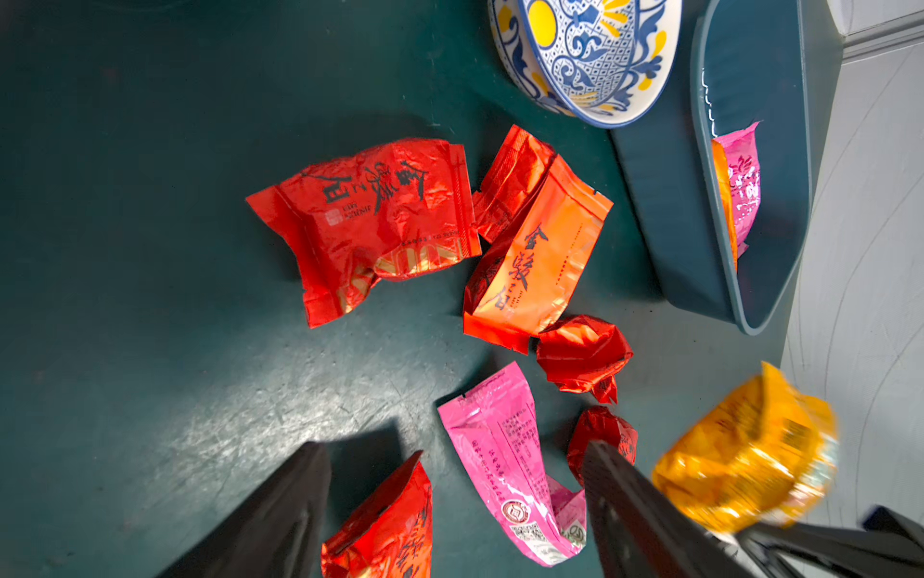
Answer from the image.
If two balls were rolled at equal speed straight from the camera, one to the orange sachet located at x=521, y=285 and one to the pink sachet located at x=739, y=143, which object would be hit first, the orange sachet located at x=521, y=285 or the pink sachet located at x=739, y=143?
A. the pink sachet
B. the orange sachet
B
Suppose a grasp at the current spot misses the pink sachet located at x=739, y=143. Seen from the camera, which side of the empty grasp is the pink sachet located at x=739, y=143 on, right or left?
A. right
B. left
A
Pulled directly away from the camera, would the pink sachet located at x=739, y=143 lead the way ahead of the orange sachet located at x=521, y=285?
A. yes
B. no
A
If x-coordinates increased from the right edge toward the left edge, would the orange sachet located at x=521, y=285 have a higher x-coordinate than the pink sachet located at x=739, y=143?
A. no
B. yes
B
